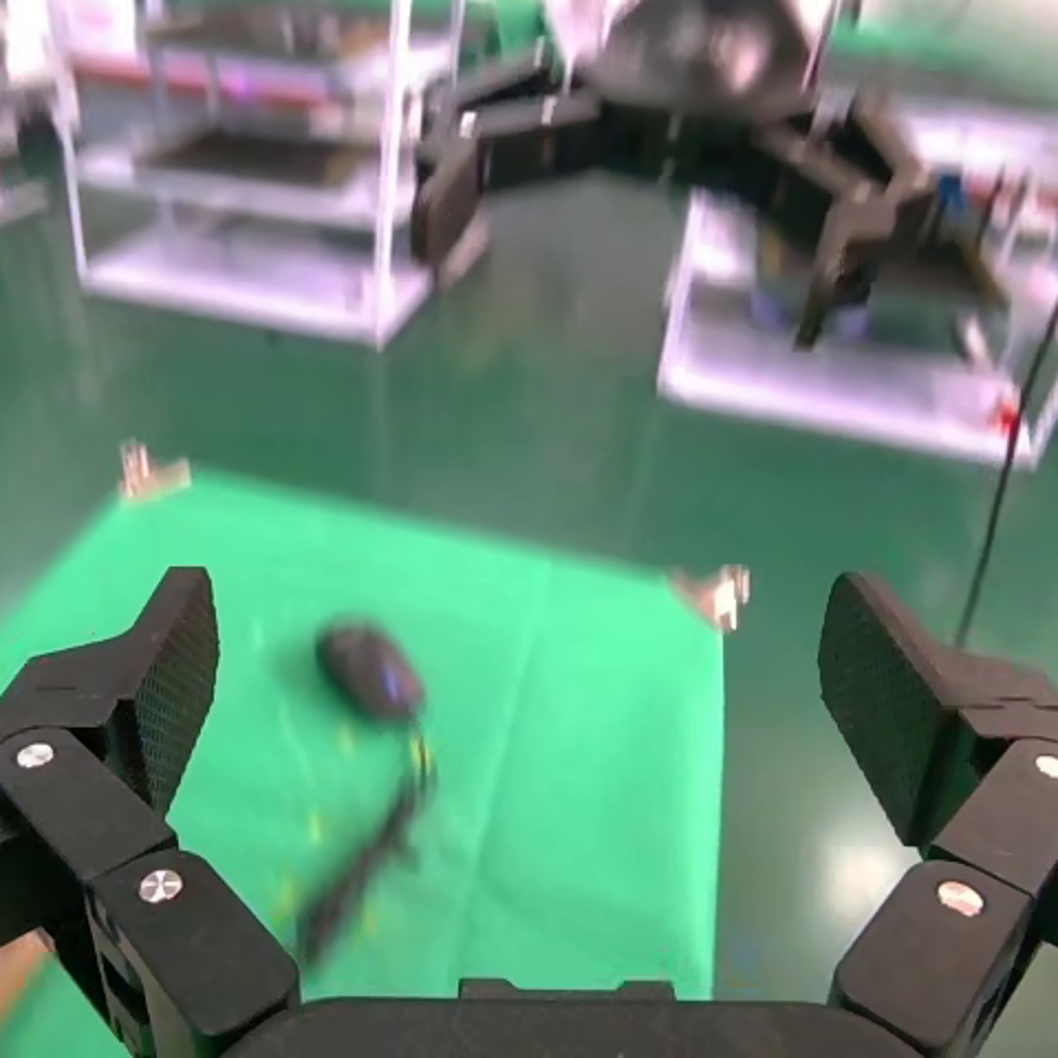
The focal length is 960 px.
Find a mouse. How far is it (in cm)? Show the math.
Position in the image: (369, 660)
Endpoints: (332, 625), (413, 724)
Span in the image = √((413 − 332)² + (724 − 625)²) = 128 px
Real span ≈ 9.4 cm
Distance from the camera = focal length × real span ÷ span in the image = 960 × 9.4 ÷ 128 = 70.5 cm
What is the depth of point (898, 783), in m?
0.132
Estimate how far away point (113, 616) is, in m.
0.743
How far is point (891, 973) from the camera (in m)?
0.078
